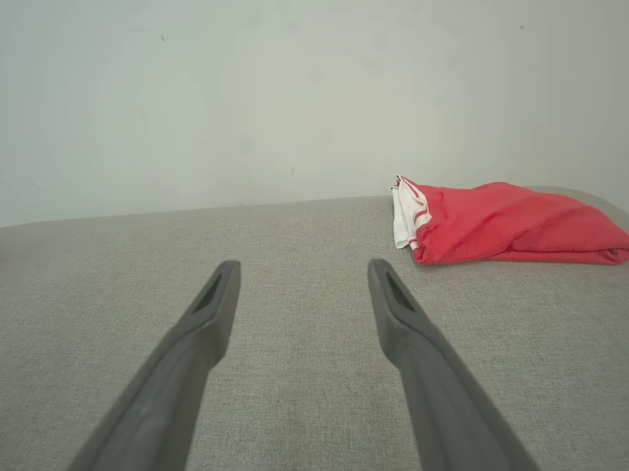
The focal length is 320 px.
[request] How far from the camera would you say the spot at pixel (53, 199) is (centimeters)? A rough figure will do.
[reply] About 66 cm from the camera.
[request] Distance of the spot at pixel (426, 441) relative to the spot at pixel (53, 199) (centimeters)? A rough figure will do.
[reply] Looks like 83 cm.
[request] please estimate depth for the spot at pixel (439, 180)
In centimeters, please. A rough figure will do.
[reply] That's 58 cm.
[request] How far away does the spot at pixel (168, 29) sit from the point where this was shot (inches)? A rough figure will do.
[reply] About 19 in.
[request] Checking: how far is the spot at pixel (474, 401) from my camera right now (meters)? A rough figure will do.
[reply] I'd estimate 0.06 m.
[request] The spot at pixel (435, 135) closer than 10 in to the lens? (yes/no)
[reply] no
